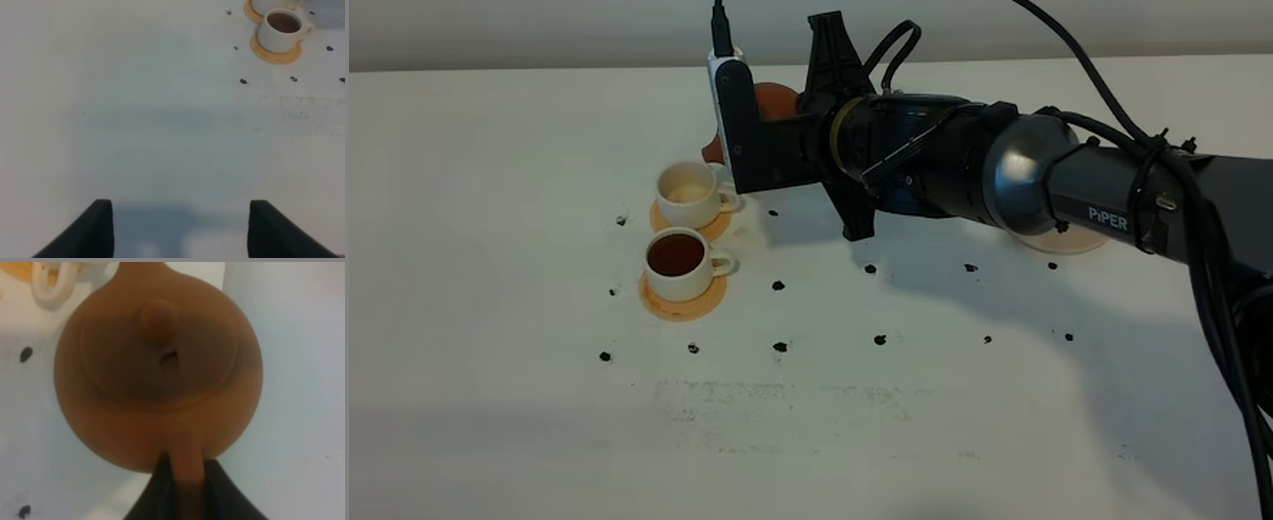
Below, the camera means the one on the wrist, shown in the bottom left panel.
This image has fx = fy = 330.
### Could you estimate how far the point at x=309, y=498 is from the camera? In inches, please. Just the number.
12.6

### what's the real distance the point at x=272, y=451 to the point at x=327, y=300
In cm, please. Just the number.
15.7

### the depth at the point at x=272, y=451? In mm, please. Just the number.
340

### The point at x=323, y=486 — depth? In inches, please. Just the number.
12.4

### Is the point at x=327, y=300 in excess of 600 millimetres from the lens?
no

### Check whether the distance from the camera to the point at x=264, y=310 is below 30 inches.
yes

